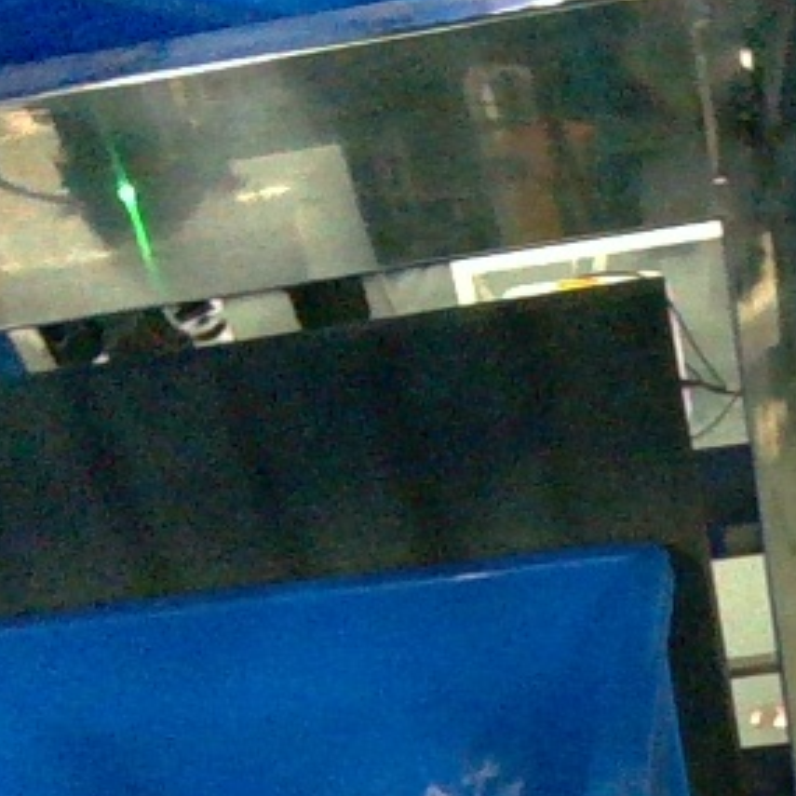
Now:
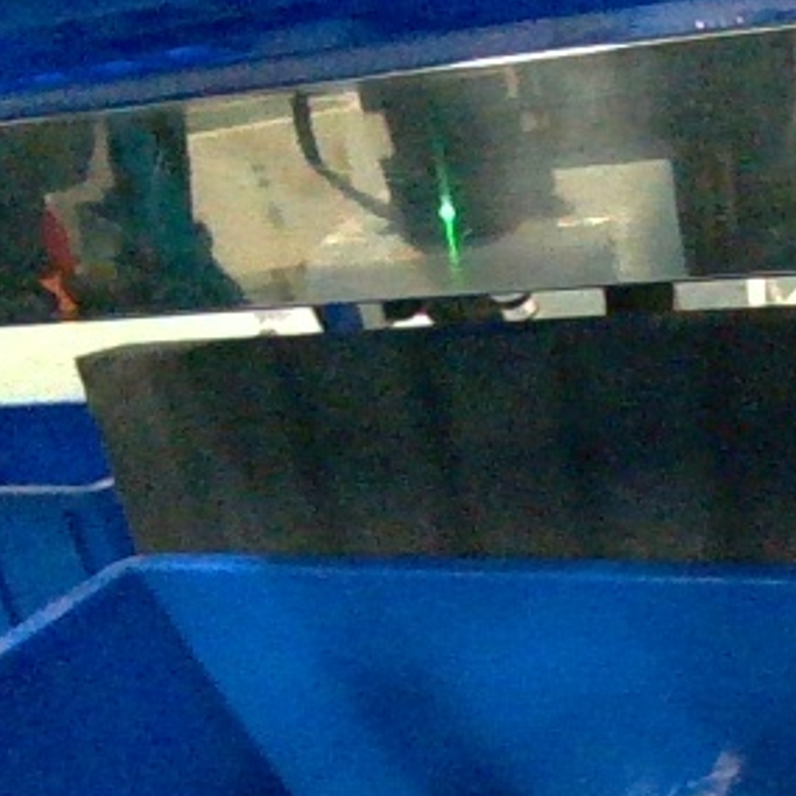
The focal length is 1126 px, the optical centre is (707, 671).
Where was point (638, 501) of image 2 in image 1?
[331, 517]
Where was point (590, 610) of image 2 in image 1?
[301, 631]
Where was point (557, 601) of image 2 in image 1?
[265, 627]
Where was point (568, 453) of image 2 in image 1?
[251, 478]
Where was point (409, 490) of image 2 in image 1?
[89, 536]
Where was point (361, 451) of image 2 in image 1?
[30, 502]
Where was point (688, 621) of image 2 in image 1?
[400, 627]
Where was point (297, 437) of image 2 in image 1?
out of view
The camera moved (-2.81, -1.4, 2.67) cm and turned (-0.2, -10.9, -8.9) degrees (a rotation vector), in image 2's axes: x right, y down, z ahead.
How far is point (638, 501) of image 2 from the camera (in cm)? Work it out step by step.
Same point in image 1: (331, 517)
Lens distortion: small
Without the rotation = (331, 517) rotated by (0.2, 10.9, 8.9) degrees = (584, 482)
Parallax in x = 584 - 638 = -54 px
Pixels from centre = 584 - 707 = -123 px
Depth = (focal length · move right - pixels from centre · move ahead) / parallax = (1126 · (-2.81) - (-123) · 2.67) / (-54) = (-3164.06 - (-328.41)) / (-54) = -2835.65 / (-54) = 52.5 cm
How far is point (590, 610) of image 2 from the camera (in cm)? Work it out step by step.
Same point in image 1: (301, 631)
Lens distortion: small
Without the rotation = (301, 631) rotated by (0.2, 10.9, 8.9) degrees = (540, 586)
Parallax in x = 540 - 590 = -50 px
Pixels from centre = 540 - 707 = -167 px
Depth = (focal length · move right - pixels from centre · move ahead) / parallax = (1126 · (-2.81) - (-167) · 2.67) / (-50) = (-3164.06 - (-445.89)) / (-50) = -2718.17 / (-50) = 54.4 cm
